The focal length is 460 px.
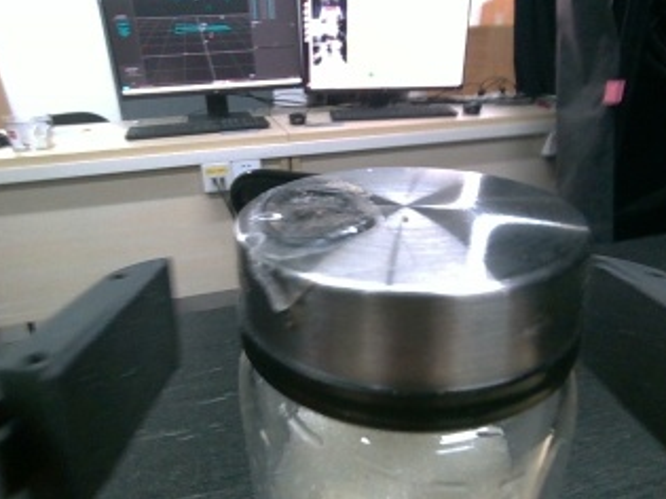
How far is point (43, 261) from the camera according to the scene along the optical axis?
134.2cm

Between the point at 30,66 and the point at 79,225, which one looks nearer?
the point at 79,225

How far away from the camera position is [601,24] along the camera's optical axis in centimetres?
118.0

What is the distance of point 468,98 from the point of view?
72.60 inches

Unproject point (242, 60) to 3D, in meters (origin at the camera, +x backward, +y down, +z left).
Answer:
(-1.577, -0.651, 0.313)

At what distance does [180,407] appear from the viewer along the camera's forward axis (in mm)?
519

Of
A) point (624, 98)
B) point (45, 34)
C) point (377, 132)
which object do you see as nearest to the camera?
point (624, 98)

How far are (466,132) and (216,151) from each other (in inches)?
31.48

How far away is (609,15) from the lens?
1164 mm

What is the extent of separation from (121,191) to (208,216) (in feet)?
0.834

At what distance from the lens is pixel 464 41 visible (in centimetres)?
168.6

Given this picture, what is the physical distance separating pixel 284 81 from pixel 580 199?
3.459ft

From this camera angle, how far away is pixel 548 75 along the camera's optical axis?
1.807 meters

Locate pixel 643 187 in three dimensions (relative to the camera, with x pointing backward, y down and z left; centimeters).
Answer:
(-131.8, -18.0, -89.9)

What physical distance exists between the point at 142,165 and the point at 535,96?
1.523 metres

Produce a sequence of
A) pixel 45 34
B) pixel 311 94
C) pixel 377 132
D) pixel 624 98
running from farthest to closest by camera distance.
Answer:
pixel 45 34 → pixel 311 94 → pixel 377 132 → pixel 624 98

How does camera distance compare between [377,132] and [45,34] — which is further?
[45,34]

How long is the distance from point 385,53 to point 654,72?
2.750 feet

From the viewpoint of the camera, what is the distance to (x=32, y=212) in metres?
1.281

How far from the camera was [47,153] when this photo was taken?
1262 millimetres

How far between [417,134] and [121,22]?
100.3 cm

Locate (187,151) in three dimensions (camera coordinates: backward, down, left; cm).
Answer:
(-130.9, -28.0, 41.6)
